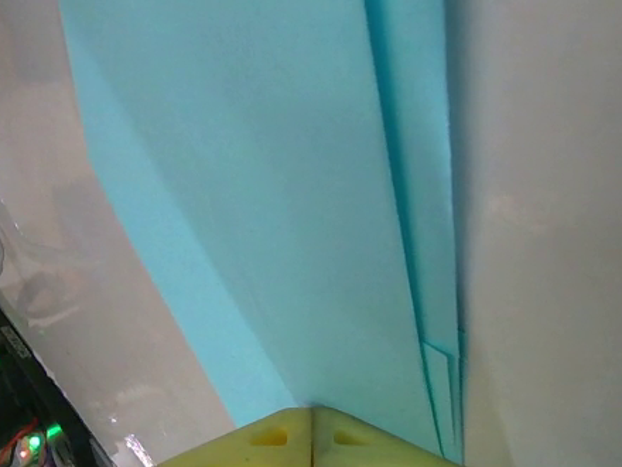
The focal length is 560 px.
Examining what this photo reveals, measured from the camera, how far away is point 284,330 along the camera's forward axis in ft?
0.30

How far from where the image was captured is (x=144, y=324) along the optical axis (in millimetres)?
150

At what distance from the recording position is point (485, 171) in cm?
5.3

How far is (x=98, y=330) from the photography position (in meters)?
0.19

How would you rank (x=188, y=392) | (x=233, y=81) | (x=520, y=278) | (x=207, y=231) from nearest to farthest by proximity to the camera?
(x=520, y=278) < (x=233, y=81) < (x=207, y=231) < (x=188, y=392)

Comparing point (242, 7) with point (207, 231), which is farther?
point (207, 231)

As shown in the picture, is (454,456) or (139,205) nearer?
(454,456)

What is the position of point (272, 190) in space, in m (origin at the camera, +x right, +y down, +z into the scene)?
(-0.006, -0.006, 0.079)

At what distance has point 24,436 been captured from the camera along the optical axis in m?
0.35

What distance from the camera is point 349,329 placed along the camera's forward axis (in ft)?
0.26

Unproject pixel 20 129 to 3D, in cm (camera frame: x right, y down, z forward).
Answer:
(-9.0, -3.2, 17.0)

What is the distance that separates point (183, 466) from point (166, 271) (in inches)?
2.27

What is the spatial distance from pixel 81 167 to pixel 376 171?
0.333 ft

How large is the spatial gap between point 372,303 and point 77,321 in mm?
175

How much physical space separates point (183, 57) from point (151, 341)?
91 millimetres

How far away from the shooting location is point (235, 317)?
0.344 feet

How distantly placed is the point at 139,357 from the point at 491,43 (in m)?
0.15

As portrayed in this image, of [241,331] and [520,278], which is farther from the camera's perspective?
[241,331]

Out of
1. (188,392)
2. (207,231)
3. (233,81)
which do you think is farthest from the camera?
(188,392)

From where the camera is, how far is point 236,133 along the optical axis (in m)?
0.08

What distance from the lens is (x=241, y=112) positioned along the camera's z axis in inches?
3.03

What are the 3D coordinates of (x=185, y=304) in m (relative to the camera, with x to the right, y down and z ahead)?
(-0.027, 0.016, 0.121)

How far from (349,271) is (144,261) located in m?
0.07
